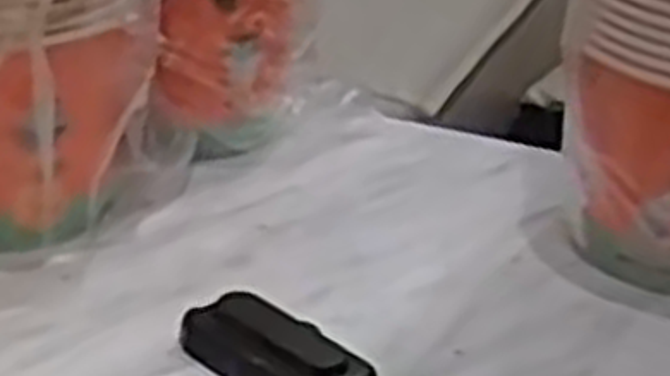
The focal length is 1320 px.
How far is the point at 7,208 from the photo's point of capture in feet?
2.398

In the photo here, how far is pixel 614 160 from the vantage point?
2.352ft

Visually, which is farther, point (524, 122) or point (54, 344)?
point (524, 122)

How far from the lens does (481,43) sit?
155.0 centimetres

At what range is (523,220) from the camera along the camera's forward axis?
32.30 inches

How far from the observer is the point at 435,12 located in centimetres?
153.5

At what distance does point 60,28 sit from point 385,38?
0.926m

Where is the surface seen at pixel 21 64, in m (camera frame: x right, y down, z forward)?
(-0.159, -0.063, 0.665)

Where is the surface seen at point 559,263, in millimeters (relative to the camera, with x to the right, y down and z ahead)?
(133, 45, 784)

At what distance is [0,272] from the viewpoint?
0.724m

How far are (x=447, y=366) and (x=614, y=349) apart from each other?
0.095m

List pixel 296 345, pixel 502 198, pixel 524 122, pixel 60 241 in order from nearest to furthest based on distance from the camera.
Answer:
1. pixel 296 345
2. pixel 60 241
3. pixel 502 198
4. pixel 524 122

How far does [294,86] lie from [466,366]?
26.3cm

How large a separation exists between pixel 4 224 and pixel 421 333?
0.244 meters

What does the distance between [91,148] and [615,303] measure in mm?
309

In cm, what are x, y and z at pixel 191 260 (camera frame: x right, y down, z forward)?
(-8.3, 4.2, 75.9)

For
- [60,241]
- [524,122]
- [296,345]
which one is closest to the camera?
[296,345]

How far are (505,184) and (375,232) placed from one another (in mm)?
105

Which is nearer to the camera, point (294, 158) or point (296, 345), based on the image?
point (296, 345)

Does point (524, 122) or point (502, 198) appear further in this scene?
point (524, 122)

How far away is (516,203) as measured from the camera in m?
0.834

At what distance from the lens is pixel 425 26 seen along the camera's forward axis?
1.554 meters

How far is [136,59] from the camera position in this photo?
709 millimetres
